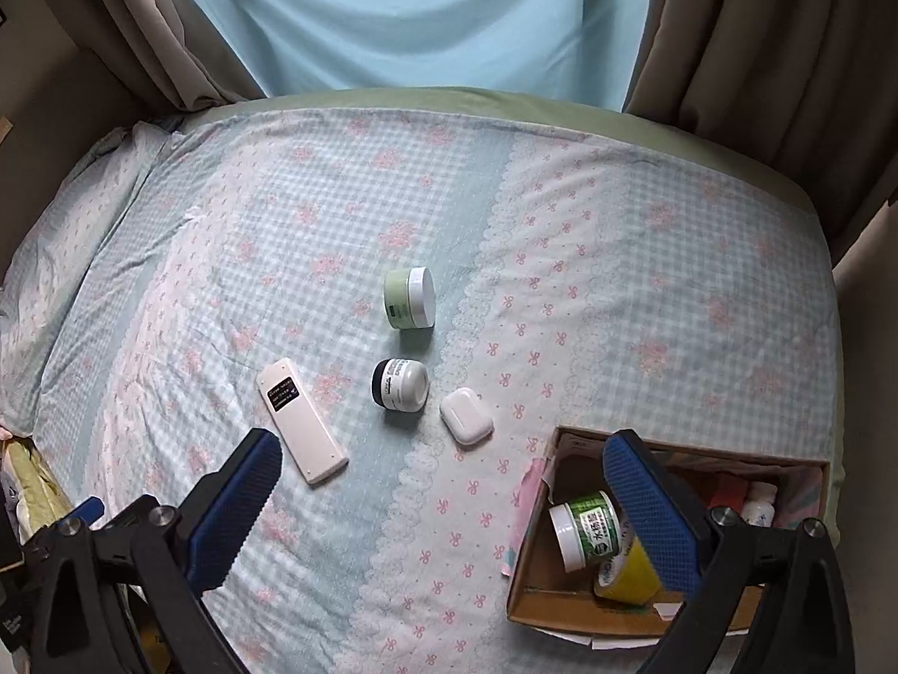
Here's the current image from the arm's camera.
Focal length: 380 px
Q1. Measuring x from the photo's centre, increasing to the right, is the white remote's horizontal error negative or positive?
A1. Negative

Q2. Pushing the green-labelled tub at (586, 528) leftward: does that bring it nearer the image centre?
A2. Yes

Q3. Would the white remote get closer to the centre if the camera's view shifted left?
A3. Yes

